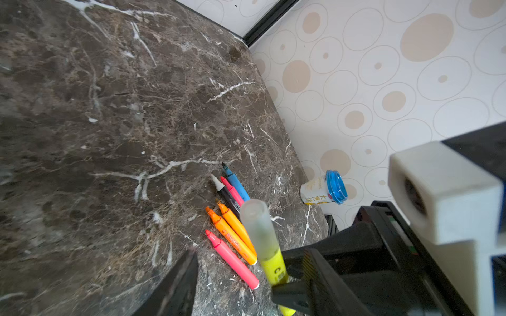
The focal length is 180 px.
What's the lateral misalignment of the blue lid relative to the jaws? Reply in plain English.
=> I'd say 23.2cm to the right.
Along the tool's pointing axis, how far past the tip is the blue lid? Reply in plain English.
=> Approx. 33.0cm.
